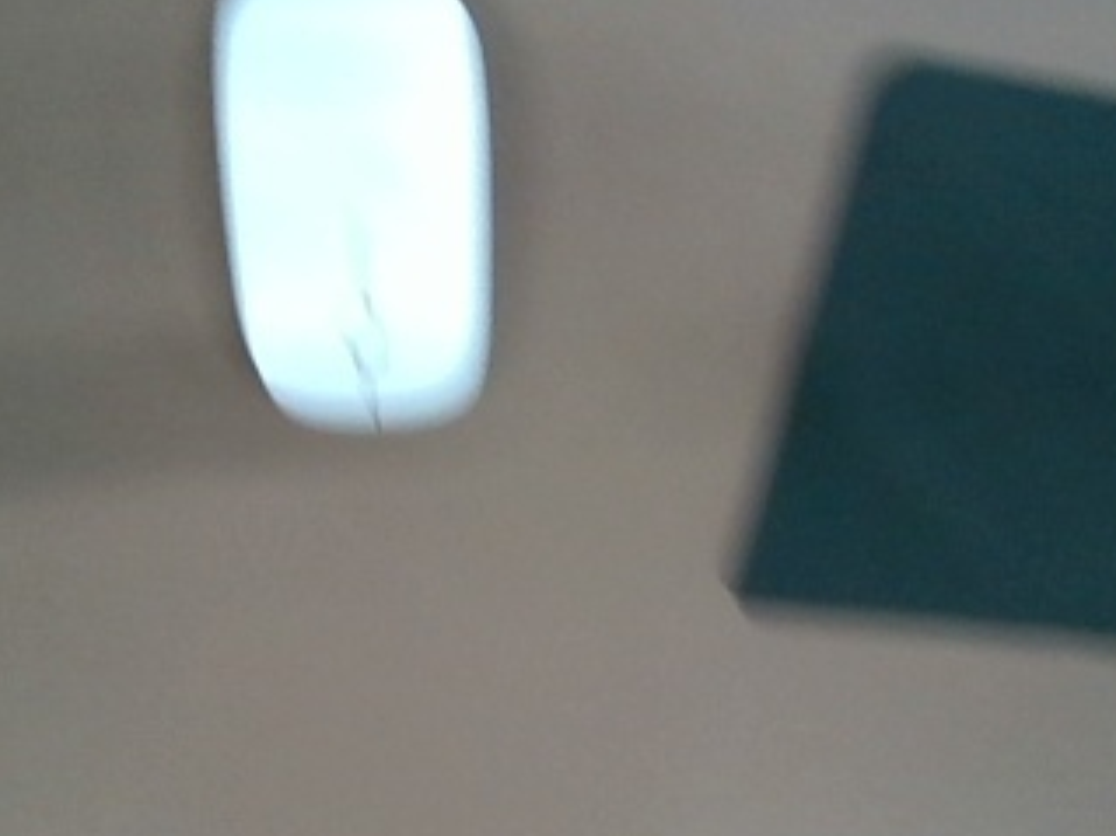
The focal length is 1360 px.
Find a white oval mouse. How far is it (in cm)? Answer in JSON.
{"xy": [348, 47], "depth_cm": 30.8}
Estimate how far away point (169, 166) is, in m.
0.325
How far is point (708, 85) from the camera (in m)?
0.333
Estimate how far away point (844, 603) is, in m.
0.402
